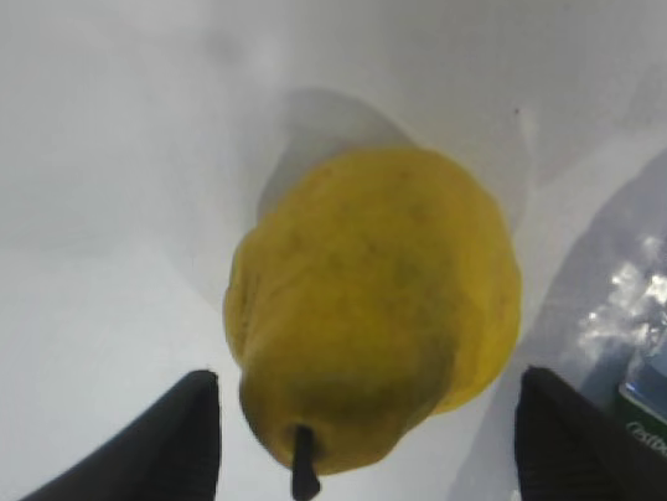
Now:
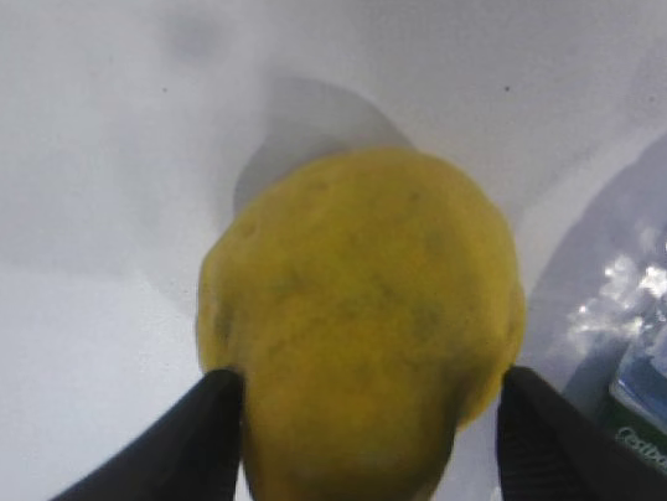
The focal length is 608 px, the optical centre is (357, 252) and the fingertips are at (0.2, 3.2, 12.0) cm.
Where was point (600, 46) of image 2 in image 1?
[602, 70]
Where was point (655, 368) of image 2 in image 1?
[660, 367]
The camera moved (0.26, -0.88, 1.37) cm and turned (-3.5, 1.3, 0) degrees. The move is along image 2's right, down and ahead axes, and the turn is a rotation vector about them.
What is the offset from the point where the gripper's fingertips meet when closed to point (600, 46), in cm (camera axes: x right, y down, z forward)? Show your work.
In image 1: (602, 70)
Lens distortion: small
Corrected for the turn = (602, 70) rotated by (3.5, -1.3, 0) degrees = (591, 31)
Disparity in y = 31 − 46 = -15 px
Pixels from centre = 31 − 252 = -221 px
Depth = (focal length × move down − pixels from centre × move ahead) ÷ disparity = (608 × (-0.88) − (-221) × 1.37) ÷ (-15) = (-535.04 − (-302.77)) ÷ (-15) = -232.27 ÷ (-15) = 15.5 cm
Right of the camera = (x − centre x) × depth ÷ focal length = (600 − 357) × 15.5 ÷ 608 = 6.2 cm
Down from the camera = (y − centre y) × depth ÷ focal length = (46 − 252) × 15.5 ÷ 608 = -5.3 cm
Offset = (right, down, depth) − fingertips = (6.2, -5.3, 15.5) − (0.2, 3.2, 12.0) = (6.0, -8.5, 3.5) cm
Would closing now pinch that exact spot? no
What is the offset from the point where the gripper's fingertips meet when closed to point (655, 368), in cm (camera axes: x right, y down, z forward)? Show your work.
In image 1: (660, 367)
Lens distortion: small
Corrected for the turn = (660, 367) rotated by (3.5, -1.3, 0) degrees = (640, 328)
Disparity in y = 328 − 368 = -40 px
Pixels from centre = 328 − 252 = 76 px
Depth = (focal length × move down − pixels from centre × move ahead) ÷ disparity = (608 × (-0.88) − 76 × 1.37) ÷ (-40) = (-535.04 − 104.12) ÷ (-40) = -639.16 ÷ (-40) = 16.0 cm
Right of the camera ≈ 7.7 cm
Down from the camera ≈ 3.0 cm
Offset = (right, down, depth) − fingertips = (7.7, 3.0, 16.0) − (0.2, 3.2, 12.0) = (7.5, -0.2, 4.0) cm
Would closing now pinch that exact spot? no
